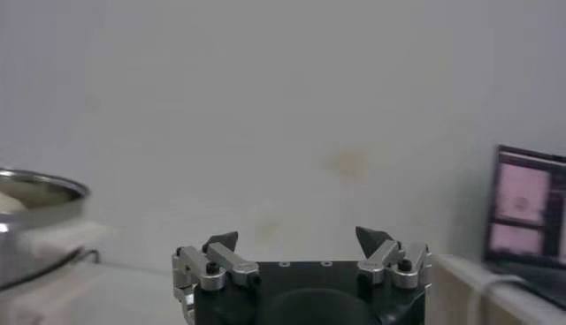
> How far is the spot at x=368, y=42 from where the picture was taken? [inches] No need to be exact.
26in
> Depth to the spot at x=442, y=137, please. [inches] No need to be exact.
27in
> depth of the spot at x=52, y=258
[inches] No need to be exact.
12in
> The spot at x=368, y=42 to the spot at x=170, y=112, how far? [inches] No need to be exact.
19in
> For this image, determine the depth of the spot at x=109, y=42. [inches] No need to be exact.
26in
